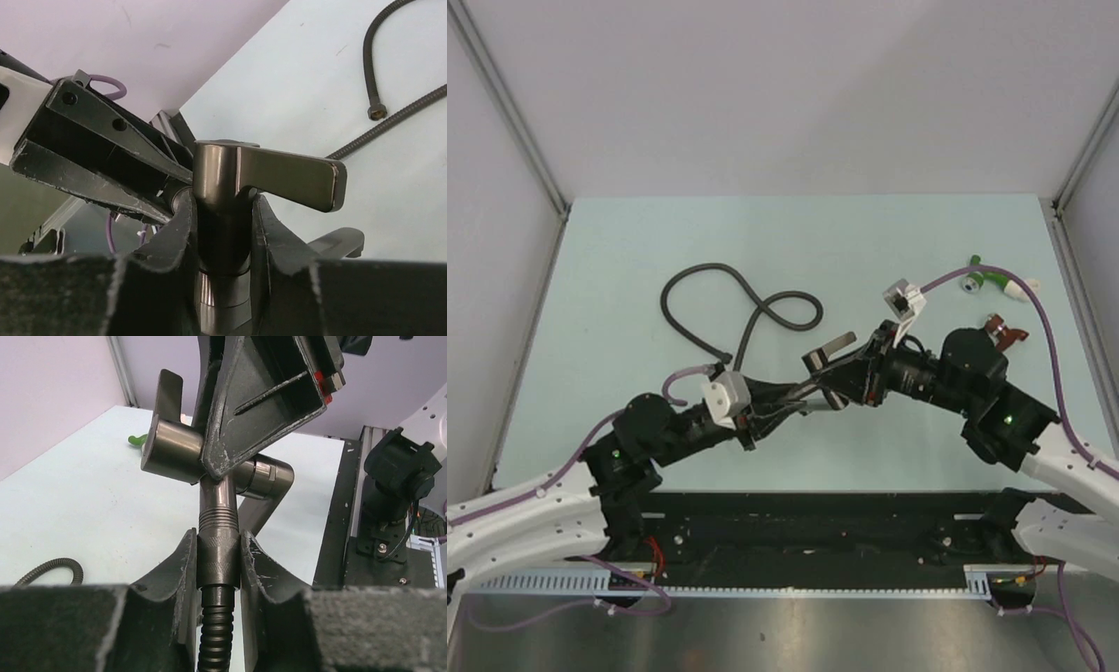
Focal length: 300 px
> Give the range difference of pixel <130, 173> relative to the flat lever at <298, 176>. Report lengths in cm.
Roughly 12.1 cm farther from the camera.
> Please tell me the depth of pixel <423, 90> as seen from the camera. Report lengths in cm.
It's 39.9 cm away.
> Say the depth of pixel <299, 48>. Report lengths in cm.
About 59.0 cm from the camera.
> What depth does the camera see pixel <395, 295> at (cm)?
Somewhere near 3.1 cm.
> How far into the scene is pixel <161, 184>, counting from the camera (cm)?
The camera is 23.7 cm from pixel <161, 184>.
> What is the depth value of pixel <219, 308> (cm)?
Roughly 13.1 cm.
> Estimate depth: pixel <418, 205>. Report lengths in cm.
It's roughly 33.9 cm from the lens.
